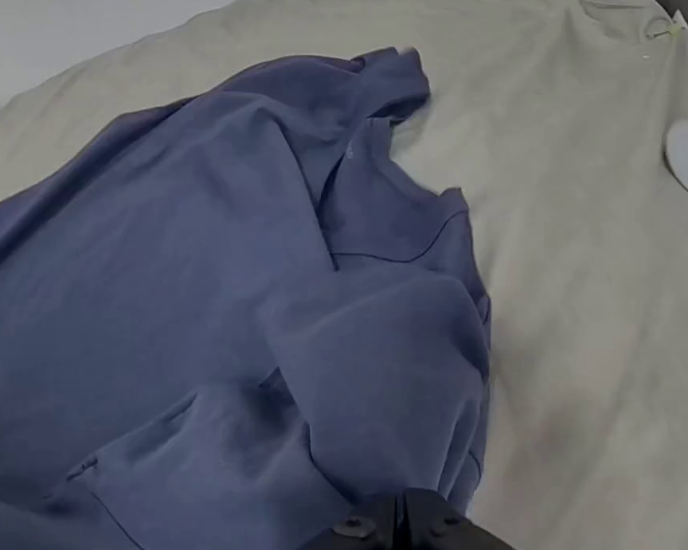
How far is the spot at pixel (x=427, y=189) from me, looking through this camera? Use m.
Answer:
0.283 m
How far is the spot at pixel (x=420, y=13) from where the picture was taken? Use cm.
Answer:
52.6 cm
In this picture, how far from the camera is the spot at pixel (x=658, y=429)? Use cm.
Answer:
16.3 cm
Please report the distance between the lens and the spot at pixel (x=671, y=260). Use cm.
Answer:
21.5 cm
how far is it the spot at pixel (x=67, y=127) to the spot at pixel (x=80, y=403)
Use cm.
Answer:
46.6 cm
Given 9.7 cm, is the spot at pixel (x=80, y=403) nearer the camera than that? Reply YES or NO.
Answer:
NO
